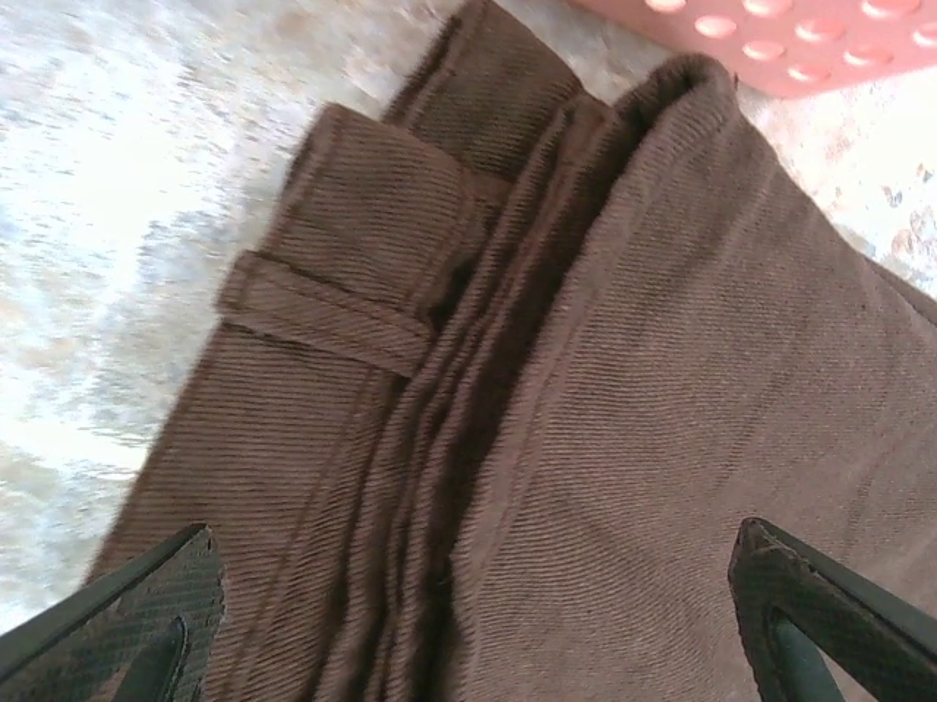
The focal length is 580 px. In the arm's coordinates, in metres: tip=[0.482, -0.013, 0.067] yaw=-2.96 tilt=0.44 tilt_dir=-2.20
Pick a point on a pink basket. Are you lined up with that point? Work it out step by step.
Pink basket: at (788, 47)
Spot straight below the gripper: (453, 520)
Offset right in the image ≈ 0.090 m
Offset up in the image ≈ 0.096 m
Image right, in the arm's axes = (cos(yaw), sin(yaw)) = (cos(-2.96), sin(-2.96)) = (-0.984, -0.181)
Image up, in the arm's axes = (-sin(yaw), cos(yaw)) = (0.181, -0.984)
Move = offset right · image right + offset up · image up = 0.090 · (-0.984, -0.181) + 0.096 · (0.181, -0.984) = (-0.071, -0.111) m
Target = tip + move = (0.482, -0.013) + (-0.071, -0.111) = (0.411, -0.124) m
Length of the move = √((-0.071)² + (-0.111)²) = 0.132 m
Lined up (within 0.02 m)? 0.132 ≥ 0.02, so no
